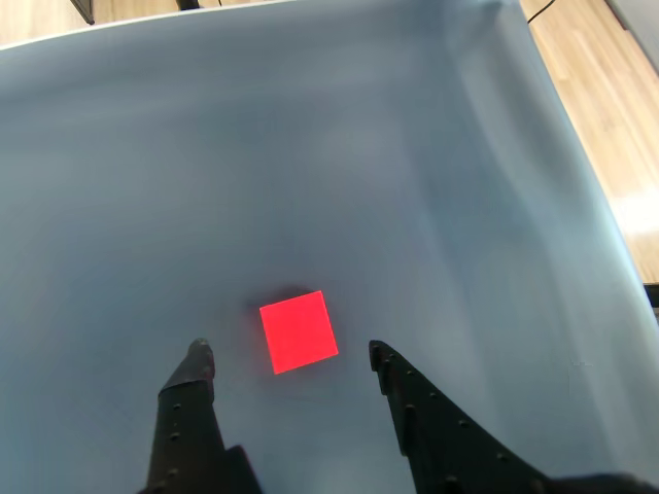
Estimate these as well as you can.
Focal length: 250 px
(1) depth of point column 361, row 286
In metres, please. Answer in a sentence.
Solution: The distance from the camera to point column 361, row 286 is 0.179 m.
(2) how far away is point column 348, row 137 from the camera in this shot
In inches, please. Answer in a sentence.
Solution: Seen from the camera, point column 348, row 137 lies at a depth of 7.9 in.
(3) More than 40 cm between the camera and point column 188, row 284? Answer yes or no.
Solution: No.
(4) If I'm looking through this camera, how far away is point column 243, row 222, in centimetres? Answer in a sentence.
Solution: Seen from the camera, point column 243, row 222 lies at a depth of 18.3 cm.
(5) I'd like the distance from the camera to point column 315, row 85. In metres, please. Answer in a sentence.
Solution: From where the picture was taken, point column 315, row 85 is about 0.207 m away.
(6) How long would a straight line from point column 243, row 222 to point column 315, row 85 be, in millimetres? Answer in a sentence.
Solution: Point column 243, row 222 and point column 315, row 85 sit about 128 mm from each other.
